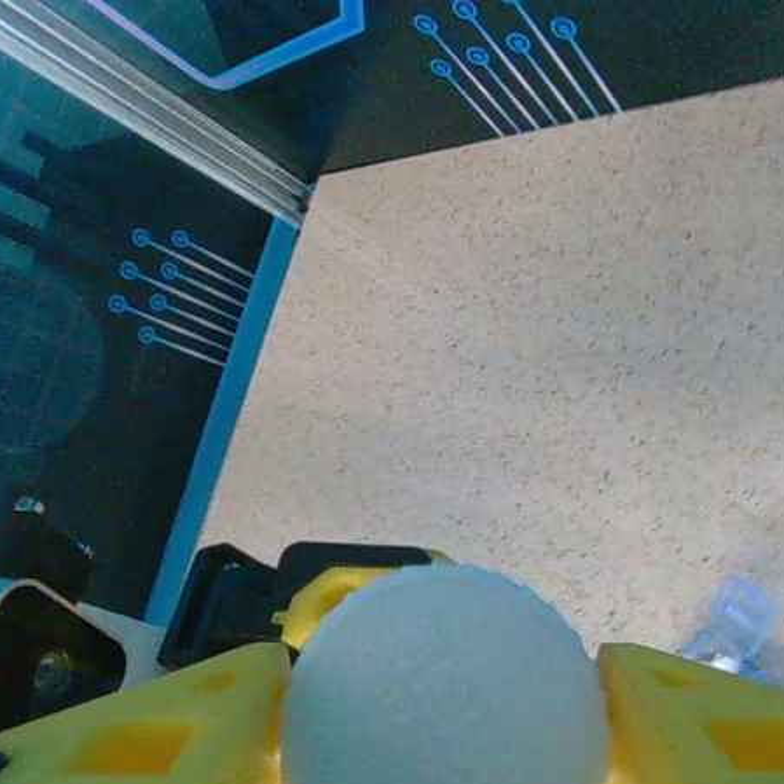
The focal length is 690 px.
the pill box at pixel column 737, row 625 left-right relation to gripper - Right.
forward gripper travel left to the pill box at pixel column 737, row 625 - 7.2 inches.
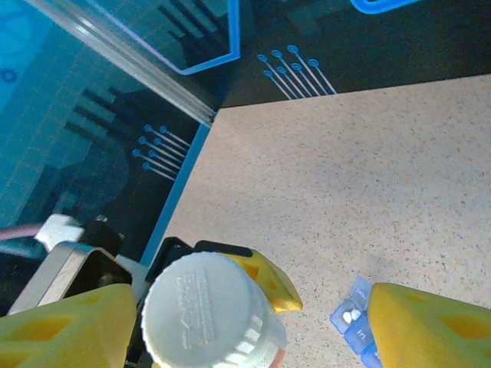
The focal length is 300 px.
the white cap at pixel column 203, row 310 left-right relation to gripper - Left.
